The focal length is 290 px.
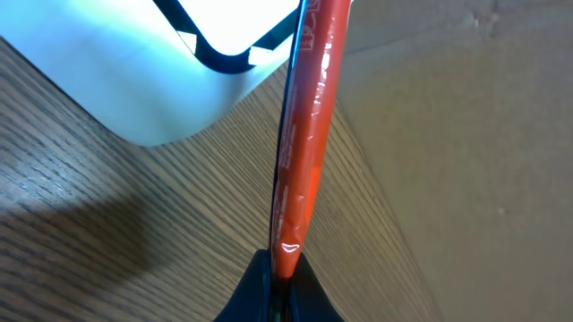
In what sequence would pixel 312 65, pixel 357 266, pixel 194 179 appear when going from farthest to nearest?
pixel 357 266, pixel 194 179, pixel 312 65

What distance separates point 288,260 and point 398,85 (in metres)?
0.197

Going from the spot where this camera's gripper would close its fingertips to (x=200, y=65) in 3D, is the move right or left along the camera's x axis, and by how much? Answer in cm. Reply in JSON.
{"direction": "left", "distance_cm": 2.7}

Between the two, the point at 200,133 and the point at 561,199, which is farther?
the point at 561,199

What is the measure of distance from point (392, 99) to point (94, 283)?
0.233 metres

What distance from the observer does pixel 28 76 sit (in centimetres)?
11.2

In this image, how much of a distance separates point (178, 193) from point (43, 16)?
0.096 meters

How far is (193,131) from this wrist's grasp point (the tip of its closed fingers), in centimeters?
5.8

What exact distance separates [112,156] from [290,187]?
0.102m

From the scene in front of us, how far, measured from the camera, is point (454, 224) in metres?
0.319

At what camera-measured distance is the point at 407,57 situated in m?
0.208

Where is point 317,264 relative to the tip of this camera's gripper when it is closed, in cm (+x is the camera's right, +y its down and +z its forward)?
(2.8, 5.4, 15.1)

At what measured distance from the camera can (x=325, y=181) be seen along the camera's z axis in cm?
25.1

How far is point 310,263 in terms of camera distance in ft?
0.784

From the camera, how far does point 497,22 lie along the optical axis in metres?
0.166

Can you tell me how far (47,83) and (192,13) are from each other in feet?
0.242

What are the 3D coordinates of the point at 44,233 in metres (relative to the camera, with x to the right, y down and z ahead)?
(-0.097, 0.030, 0.116)

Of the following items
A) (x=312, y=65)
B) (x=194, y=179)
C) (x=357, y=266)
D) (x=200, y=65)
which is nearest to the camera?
(x=312, y=65)

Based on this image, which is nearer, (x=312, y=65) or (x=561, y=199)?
(x=312, y=65)

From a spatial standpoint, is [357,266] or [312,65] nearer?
[312,65]

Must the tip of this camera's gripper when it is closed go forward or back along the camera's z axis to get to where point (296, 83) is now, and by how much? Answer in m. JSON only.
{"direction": "back", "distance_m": 0.027}

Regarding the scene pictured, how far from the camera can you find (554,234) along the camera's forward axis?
10.21 inches

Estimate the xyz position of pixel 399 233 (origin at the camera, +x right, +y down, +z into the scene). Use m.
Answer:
(0.146, 0.094, 0.367)

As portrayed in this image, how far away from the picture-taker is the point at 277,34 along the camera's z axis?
0.108 metres

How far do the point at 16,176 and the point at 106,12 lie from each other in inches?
3.04

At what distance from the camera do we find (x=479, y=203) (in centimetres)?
27.7

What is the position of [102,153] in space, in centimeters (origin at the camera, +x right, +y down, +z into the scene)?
(-8.2, -0.3, 13.1)
